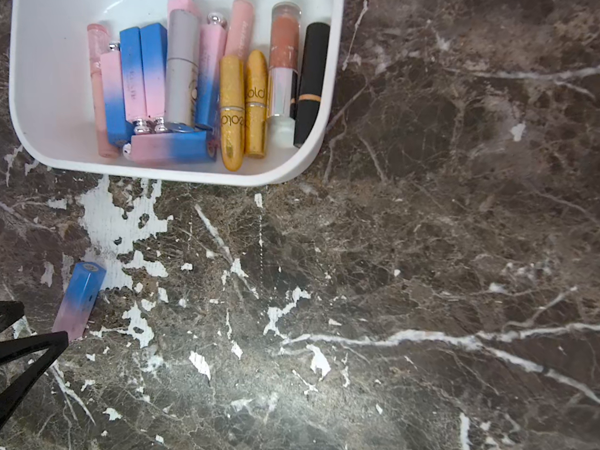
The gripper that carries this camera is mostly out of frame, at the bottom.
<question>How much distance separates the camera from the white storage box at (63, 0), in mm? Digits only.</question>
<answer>268</answer>
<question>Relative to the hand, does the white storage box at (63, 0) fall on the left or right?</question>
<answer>left</answer>
